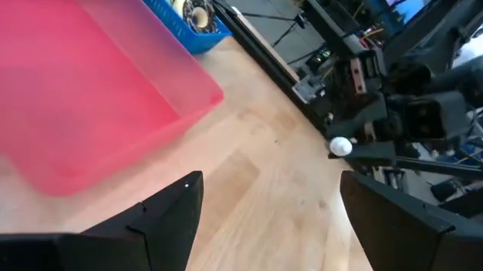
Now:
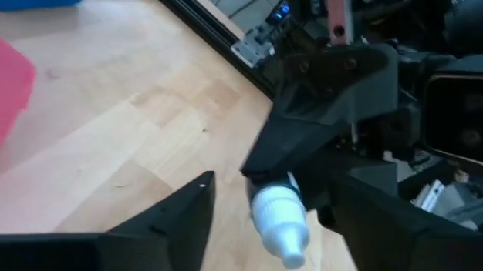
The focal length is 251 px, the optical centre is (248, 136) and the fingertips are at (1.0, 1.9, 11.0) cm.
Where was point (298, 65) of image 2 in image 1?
[342, 104]
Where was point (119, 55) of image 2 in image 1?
[227, 85]
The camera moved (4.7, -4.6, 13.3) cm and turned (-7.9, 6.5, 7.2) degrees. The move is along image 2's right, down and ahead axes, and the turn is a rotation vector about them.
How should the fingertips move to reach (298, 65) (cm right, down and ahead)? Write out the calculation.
Same point in image 1: (342, 104)
Lens distortion: small
With the camera's turn undone = (342, 104) rotated by (7.9, -6.5, -7.2) degrees = (306, 60)
Shift in x = 306 − 298 = 8 px, too small to triangulate
Estimated depth ≈ 13.1 cm
Right of the camera = (x − centre x) × depth / focal length = (298 − 248) × 13.1 / 251 = 2.6 cm
Down from the camera = (y − centre y) × depth / focal length = (65 − 136) × 13.1 / 251 = -3.7 cm
From the fingertips = (right, down, depth) − fingertips = (2.6, -3.7, 13.1) − (1.0, 1.9, 11.0) = (1.6, -5.6, 2.1) cm
Between the fingers? no
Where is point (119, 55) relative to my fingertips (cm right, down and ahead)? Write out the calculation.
Same point in image 1: (227, 85)
Lens distortion: small
With the camera's turn undone = (227, 85) rotated by (7.9, -6.5, -7.2) degrees = (188, 52)
Shift in x = 188 − 119 = 69 px
Pixels from centre = 188 − 248 = -60 px
Depth = (focal length × move right − pixels from centre × move ahead) / shift = (251 × 4.7 − (-60) × 13.3) / 69 = (1179.7 − (-798)) / 69 = 1977.7 / 69 = 28.7 cm
Right of the camera ≈ -14.9 cm
Down from the camera ≈ -9.3 cm
From the fingertips = (right, down, depth) − fingertips = (-14.9, -9.3, 28.7) − (1.0, 1.9, 11.0) = (-15.9, -11.2, 17.7) cm
Between the fingers? no
